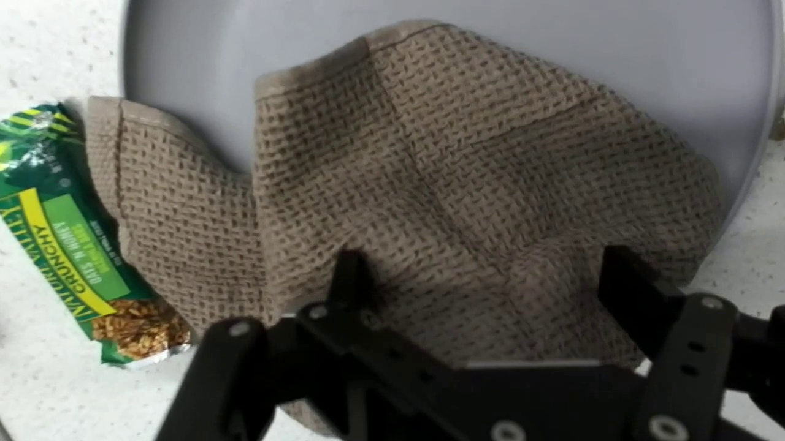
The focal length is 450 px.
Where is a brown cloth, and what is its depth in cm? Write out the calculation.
Pixel: (454, 160)
Edges: (88, 143), (717, 232)
Span in the image = √((717 - 88)² + (232 - 143)²) = 635 px
Real span ≈ 25.7 cm
Distance from the camera = focal length · real span / span in the image = 450 · 25.7 / 635 = 18.2 cm
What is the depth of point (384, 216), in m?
0.160
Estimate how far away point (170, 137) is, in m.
0.182
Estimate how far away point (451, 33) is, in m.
0.172
